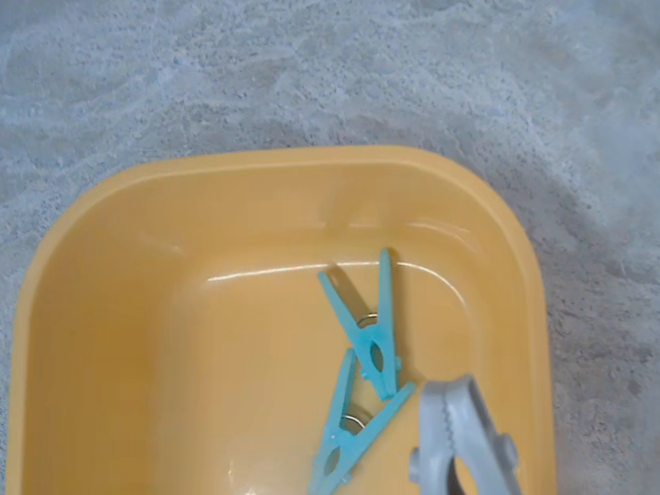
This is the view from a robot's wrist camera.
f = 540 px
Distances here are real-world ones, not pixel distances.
The straight-line distance between the spot at pixel column 189, row 109 and the spot at pixel column 266, row 390 is 12.8cm.
The spot at pixel column 405, row 248 appears at a camera distance of 22.3cm.
In the comparison between the spot at pixel column 189, row 109 and the spot at pixel column 266, row 390, the closer to the camera is the spot at pixel column 266, row 390.
The spot at pixel column 636, row 1 and the spot at pixel column 18, row 94 sit about 28.8cm from each other.
Of the spot at pixel column 290, row 17 and the spot at pixel column 201, row 220, nearest the camera position is the spot at pixel column 201, row 220.
